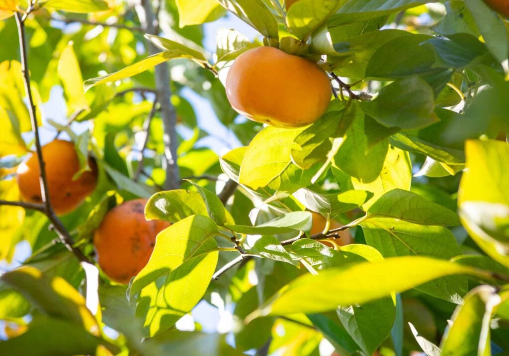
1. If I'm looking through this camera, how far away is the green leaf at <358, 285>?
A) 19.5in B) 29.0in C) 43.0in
A
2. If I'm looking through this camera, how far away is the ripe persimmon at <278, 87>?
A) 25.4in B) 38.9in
A
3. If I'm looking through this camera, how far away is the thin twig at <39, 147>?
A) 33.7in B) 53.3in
A
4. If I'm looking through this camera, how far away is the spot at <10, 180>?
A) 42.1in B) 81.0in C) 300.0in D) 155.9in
A
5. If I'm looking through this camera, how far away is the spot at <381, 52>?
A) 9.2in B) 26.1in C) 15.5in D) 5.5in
B
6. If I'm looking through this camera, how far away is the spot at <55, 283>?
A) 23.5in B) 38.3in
A
